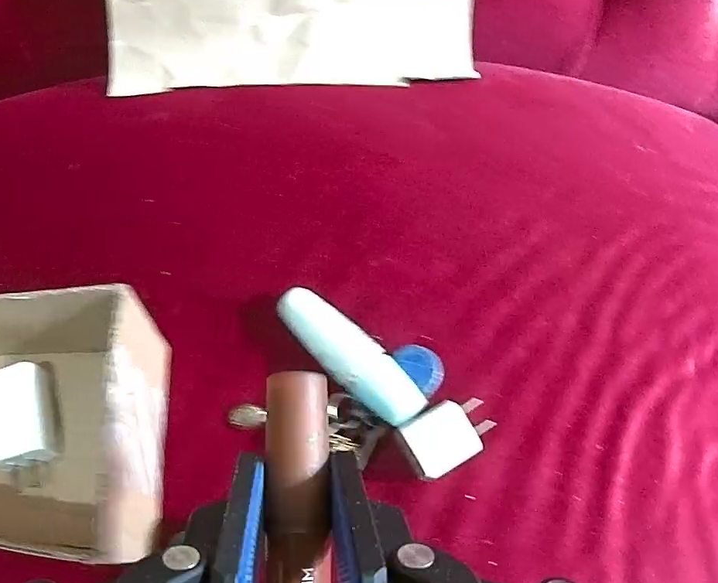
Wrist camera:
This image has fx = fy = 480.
distant one of the brown tube seen at (296, 503), pixel (286, 343):
pixel (286, 343)
nearest to cam (pixel (68, 386)|pixel (301, 44)):
pixel (68, 386)
camera range to pixel (140, 129):
0.317 metres
distance camera to pixel (388, 166):
0.311 metres
3D distance between the brown tube seen at (296, 503) and pixel (529, 120):
0.350 metres
depth of pixel (529, 120):
0.352 metres
pixel (210, 557) distance to camera:
0.071 metres
